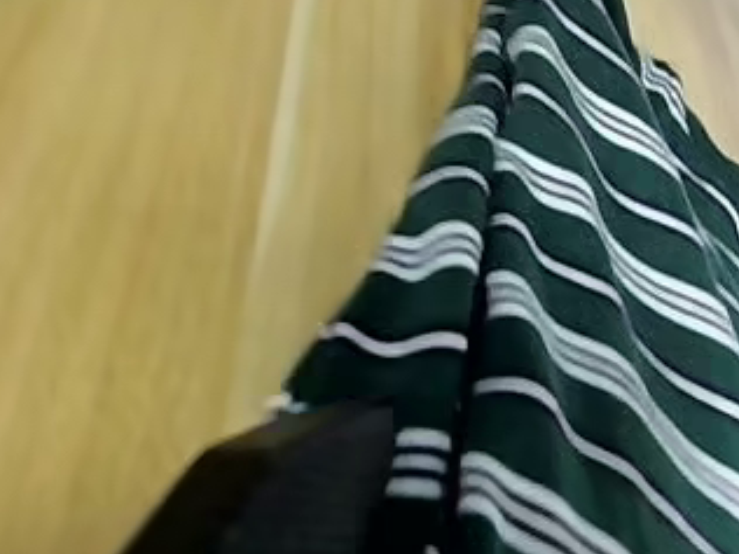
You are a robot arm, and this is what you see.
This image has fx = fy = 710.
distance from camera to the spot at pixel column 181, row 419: 114 mm
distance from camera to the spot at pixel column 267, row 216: 141 mm
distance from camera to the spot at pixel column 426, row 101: 187 mm
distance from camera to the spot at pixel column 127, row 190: 131 mm
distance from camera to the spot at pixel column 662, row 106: 247 mm
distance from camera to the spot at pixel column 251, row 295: 130 mm
